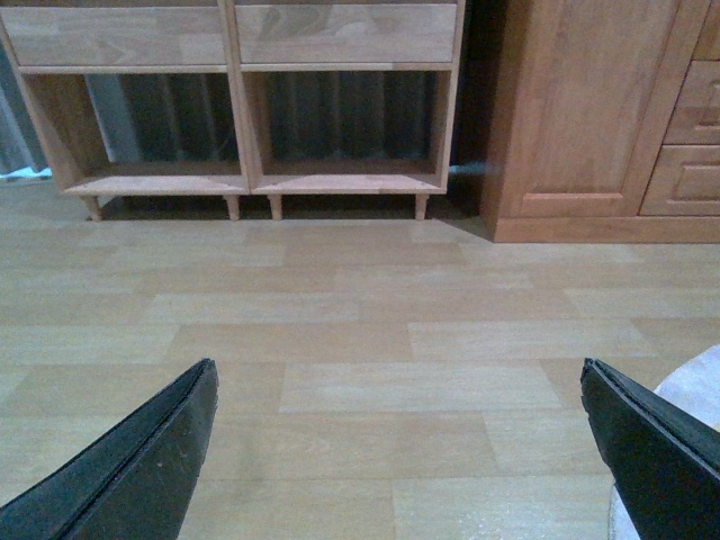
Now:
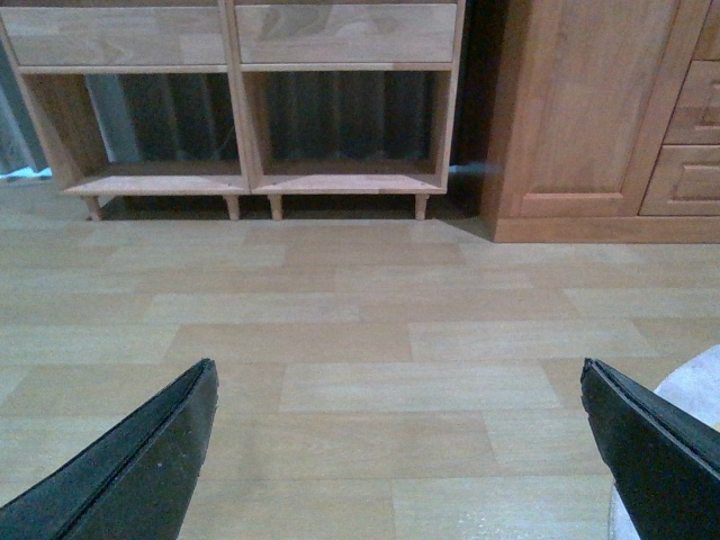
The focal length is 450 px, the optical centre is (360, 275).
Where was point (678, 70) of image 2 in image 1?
[678, 70]
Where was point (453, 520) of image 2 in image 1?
[453, 520]
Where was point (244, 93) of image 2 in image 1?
[244, 94]
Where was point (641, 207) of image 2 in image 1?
[641, 207]
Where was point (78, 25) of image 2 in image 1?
[78, 25]
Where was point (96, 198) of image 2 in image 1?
[95, 198]
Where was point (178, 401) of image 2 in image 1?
on the gripper
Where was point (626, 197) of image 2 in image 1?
[625, 197]
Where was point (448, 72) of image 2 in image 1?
[448, 72]
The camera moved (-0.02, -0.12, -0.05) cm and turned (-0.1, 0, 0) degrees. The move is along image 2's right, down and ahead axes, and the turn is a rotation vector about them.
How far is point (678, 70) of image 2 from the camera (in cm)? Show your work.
In image 1: (678, 70)
Lens distortion: small
Without the rotation = (678, 70) rotated by (0.1, 0, 0) degrees = (678, 69)
Shift in y = 69 - 70 = -1 px, too small to triangulate
Depth: about 106.8 cm
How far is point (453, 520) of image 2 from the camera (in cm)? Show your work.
In image 1: (453, 520)
Lens distortion: small
Without the rotation = (453, 520) rotated by (0.1, 0, 0) degrees = (453, 519)
Shift in y = 519 - 520 = -1 px, too small to triangulate
Depth: about 61.0 cm
